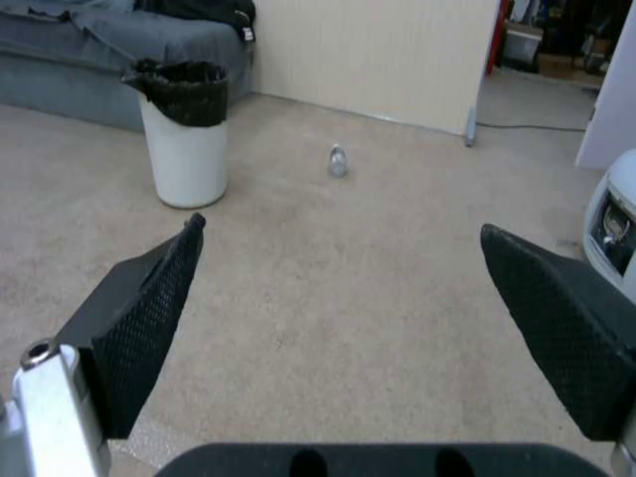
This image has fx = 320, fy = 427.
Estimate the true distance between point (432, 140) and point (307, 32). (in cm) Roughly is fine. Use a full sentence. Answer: Between point (432, 140) and point (307, 32), the distance is 77 cm.
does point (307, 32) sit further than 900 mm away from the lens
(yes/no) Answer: Yes
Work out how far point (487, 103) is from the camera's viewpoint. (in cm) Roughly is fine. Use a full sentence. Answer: Point (487, 103) has a depth from the camera of 229 cm.
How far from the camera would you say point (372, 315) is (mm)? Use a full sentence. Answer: Point (372, 315) appears at a camera distance of 651 mm.
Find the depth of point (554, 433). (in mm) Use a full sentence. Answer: Looking through the camera, point (554, 433) is about 493 mm away.
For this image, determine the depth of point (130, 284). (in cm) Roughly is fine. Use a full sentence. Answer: The range from the camera to point (130, 284) is 8 cm.
